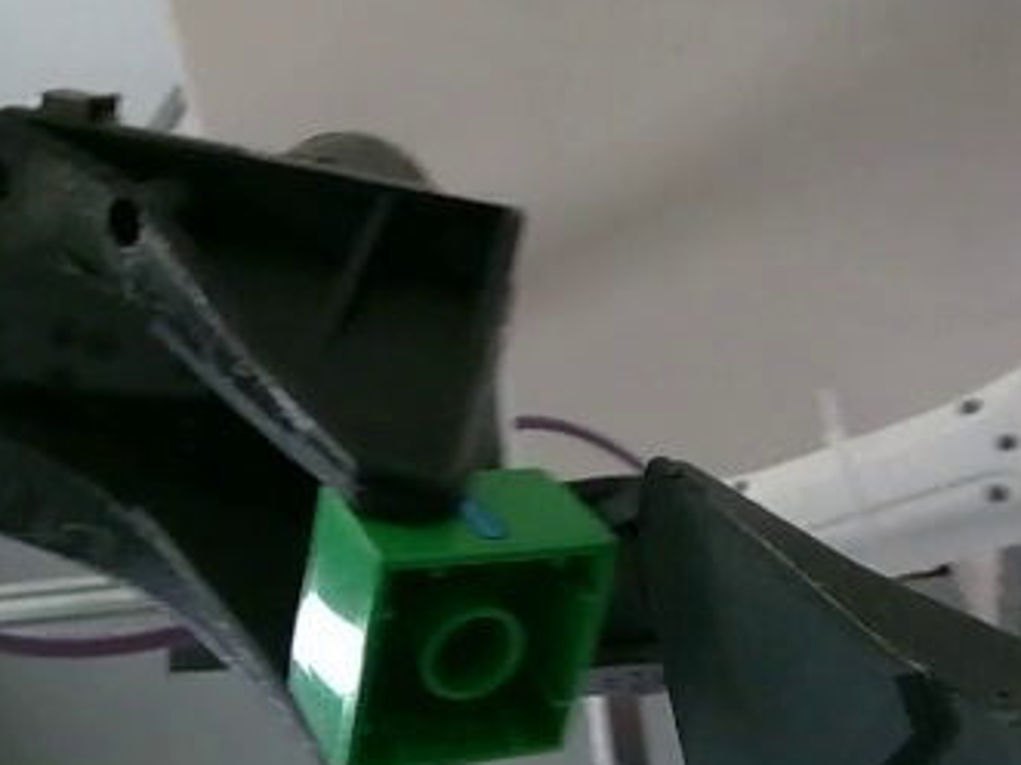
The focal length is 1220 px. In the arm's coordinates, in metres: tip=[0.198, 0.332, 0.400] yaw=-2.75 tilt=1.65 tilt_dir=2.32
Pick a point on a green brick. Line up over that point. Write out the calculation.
Green brick: pixel (445, 640)
Going straight down, the gripper lands at: (338, 484)
Gap right in the picture ~ 0.005 m
Gap up in the picture ~ 0.018 m (measured in the arm's xy plane; from this camera angle, the point appears below the landing spot)
Picture right, in the arm's axes = (cos(yaw), sin(yaw)) = (cos(-2.75), sin(-2.75)) = (-0.924, -0.382)
Picture up, in the arm's axes = (-sin(yaw), cos(yaw)) = (0.382, -0.924)
Move = gap right * picture right + gap up * picture up = 0.005 * (-0.924, -0.382) + 0.018 * (0.382, -0.924) = (0.002, -0.019) m
Target = tip + move = (0.198, 0.332) + (0.002, -0.019) = (0.200, 0.313) m
Length of the move = sqrt(0.002**2 + (-0.019)**2) = 0.019 m
Lined up already (within 0.02 m)? 0.019 < 0.02, so yes
